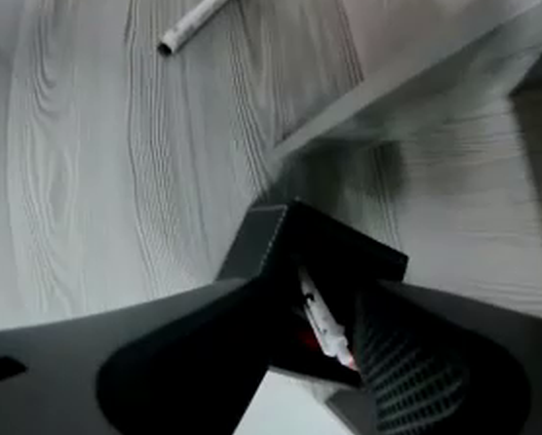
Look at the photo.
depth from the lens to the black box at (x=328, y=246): 0.160 m.
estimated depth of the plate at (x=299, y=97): Not found.
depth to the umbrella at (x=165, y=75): No umbrella in view.
